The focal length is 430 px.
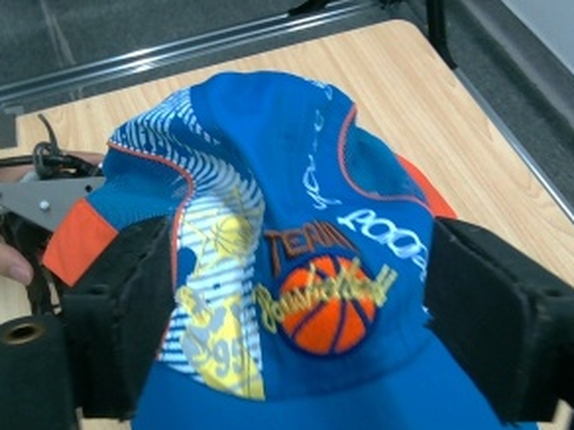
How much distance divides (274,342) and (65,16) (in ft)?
5.34

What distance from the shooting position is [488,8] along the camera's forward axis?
1557mm

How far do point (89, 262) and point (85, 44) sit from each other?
1410mm

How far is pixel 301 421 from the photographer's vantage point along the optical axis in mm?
137

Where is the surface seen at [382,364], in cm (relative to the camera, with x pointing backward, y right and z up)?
(-13.8, 3.0, -4.8)

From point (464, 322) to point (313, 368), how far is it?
0.06 m

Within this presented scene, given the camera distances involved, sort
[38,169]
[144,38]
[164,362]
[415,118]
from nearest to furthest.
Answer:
1. [164,362]
2. [38,169]
3. [415,118]
4. [144,38]

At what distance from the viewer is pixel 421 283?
14.5 centimetres

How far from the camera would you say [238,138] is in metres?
0.14

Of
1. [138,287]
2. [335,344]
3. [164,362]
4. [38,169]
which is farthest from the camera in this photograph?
[38,169]

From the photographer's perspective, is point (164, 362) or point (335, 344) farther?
point (164, 362)

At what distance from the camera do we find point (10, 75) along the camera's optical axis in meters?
1.26

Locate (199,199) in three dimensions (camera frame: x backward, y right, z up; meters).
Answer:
(-0.157, -0.033, 0.006)

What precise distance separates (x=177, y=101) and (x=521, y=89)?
1.54 m

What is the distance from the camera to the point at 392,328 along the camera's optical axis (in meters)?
0.14

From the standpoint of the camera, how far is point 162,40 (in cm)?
139.2

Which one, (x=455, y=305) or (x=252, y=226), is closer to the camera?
(x=455, y=305)

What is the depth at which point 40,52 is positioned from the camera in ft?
4.31

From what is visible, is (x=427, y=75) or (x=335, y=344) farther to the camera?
(x=427, y=75)

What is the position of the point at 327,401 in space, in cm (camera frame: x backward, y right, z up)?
(-13.7, 1.3, -6.0)

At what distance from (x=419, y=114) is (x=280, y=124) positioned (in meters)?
0.40

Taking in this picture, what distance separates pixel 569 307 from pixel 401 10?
1687 millimetres

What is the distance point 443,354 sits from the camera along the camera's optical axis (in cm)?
15.1
